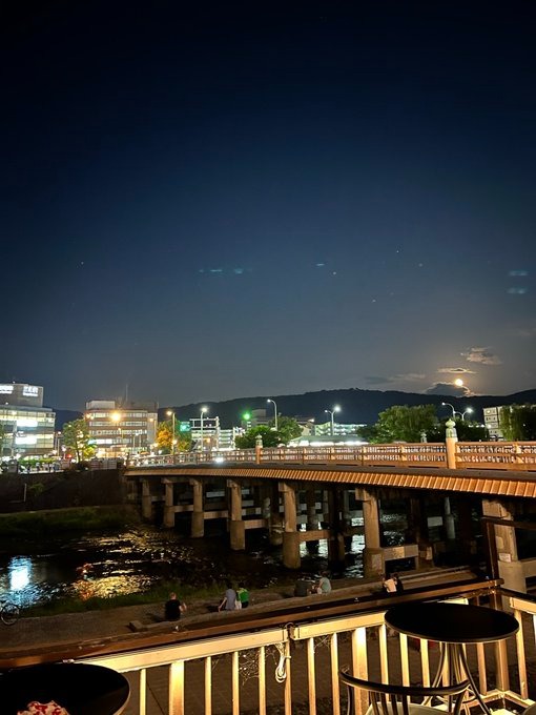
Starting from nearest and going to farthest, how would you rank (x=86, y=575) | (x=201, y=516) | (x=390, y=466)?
(x=390, y=466) < (x=86, y=575) < (x=201, y=516)

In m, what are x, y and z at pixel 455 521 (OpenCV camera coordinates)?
(18.25, 15.90, 50.34)

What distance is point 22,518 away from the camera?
48594 mm

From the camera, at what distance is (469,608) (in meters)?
3.63

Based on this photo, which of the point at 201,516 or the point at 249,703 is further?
the point at 201,516

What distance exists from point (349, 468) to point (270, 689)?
52.5 ft

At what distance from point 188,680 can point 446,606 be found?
8.54 meters

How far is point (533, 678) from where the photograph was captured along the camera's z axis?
10094 millimetres

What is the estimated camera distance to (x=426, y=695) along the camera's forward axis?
9.18 ft

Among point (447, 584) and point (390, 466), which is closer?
point (447, 584)

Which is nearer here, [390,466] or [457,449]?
[457,449]

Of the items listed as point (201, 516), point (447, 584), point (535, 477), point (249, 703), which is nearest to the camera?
point (447, 584)

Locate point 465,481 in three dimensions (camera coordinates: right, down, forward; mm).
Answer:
(6817, 4272, 17906)

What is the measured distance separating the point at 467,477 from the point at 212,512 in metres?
30.0

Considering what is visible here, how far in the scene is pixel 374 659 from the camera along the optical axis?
10680mm

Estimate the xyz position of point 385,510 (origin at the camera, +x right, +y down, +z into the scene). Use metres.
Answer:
(12.98, 16.94, 57.34)

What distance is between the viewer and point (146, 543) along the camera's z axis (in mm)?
42656

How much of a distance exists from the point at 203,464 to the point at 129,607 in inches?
1007

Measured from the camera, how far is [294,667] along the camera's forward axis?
10812mm

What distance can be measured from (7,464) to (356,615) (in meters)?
87.6

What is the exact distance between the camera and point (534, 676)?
10.1m

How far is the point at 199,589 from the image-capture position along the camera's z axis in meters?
25.6

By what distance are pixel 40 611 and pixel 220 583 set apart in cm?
986
